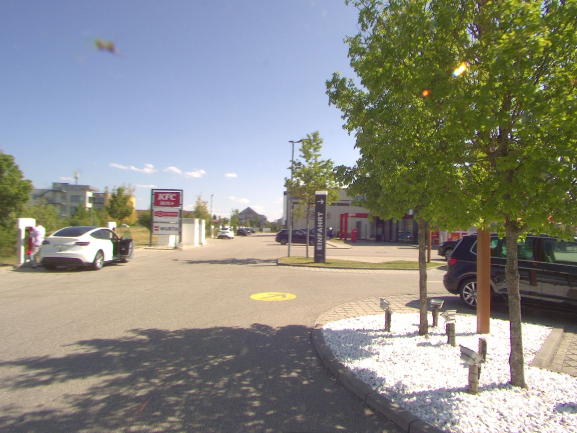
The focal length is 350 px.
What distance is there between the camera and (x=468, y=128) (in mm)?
2608

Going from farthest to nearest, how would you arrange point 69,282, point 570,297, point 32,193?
point 32,193, point 69,282, point 570,297

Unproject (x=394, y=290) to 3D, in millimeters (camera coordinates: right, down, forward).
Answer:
(2819, 1883, 9291)

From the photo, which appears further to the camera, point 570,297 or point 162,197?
point 162,197

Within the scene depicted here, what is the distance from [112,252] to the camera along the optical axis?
15.1 metres

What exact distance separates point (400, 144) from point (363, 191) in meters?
1.55

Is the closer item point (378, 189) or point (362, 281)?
point (378, 189)

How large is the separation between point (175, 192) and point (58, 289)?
1918 centimetres

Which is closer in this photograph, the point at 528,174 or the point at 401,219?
the point at 528,174

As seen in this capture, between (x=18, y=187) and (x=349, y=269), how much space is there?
20.4m

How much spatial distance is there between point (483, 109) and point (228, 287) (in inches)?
318

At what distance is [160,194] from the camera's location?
90.9 ft

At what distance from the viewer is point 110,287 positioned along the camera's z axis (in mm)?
9368

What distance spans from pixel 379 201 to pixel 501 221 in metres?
1.71

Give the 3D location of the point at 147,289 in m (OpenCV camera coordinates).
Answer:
(-3.58, 1.78, 9.05)

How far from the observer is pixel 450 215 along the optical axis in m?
3.14

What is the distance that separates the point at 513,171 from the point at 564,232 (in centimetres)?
93

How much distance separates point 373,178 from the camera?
5.03 meters

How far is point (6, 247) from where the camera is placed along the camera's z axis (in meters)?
15.7

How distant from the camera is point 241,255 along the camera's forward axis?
68.7 feet

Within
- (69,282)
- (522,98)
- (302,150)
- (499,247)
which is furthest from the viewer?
(302,150)

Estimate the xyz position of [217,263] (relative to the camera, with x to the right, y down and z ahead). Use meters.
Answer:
(-3.19, 2.04, 15.93)

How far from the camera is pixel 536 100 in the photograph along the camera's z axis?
7.68ft
